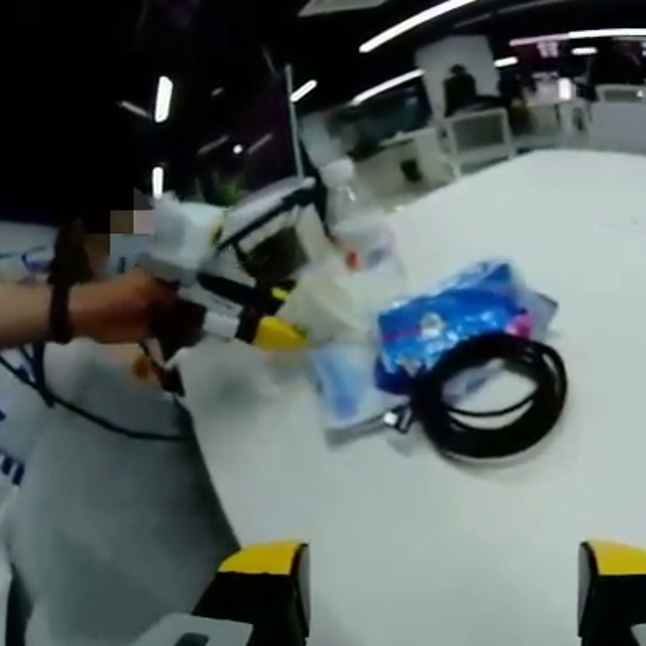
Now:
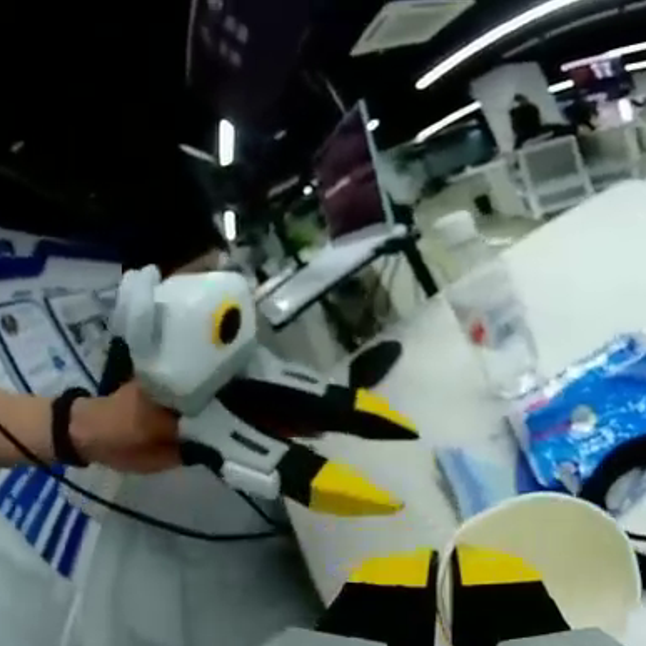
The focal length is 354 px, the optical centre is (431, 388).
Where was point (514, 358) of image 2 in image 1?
[383, 279]
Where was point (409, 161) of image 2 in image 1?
[343, 123]
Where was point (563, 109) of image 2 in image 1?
[499, 82]
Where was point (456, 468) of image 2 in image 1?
[323, 366]
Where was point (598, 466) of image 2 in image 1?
[439, 360]
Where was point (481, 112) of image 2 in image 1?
[421, 80]
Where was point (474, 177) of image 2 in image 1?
[405, 143]
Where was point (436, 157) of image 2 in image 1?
[370, 121]
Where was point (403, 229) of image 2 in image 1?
[312, 182]
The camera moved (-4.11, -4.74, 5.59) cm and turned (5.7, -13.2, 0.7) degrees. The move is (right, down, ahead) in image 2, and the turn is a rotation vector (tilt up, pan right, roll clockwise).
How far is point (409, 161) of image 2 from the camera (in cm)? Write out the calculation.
In image 1: (343, 123)
Lens distortion: too large to triangulate
Depth ≈ 393.0 cm
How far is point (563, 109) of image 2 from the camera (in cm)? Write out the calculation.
In image 1: (499, 82)
Lens distortion: too large to triangulate
Depth ≈ 251.7 cm
